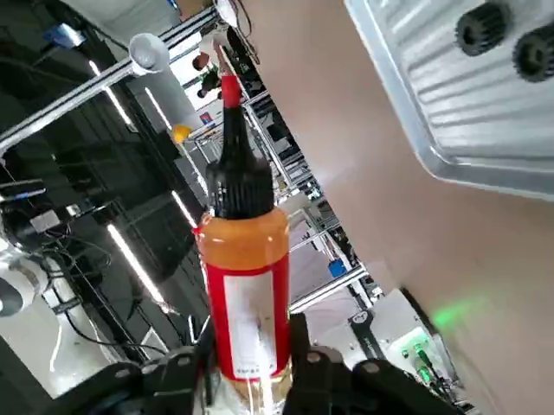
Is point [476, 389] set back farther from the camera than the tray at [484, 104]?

Yes

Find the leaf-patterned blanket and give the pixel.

Leaf-patterned blanket not visible

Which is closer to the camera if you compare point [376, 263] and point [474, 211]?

Point [474, 211]

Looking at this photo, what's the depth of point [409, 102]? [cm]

About 28.0 centimetres

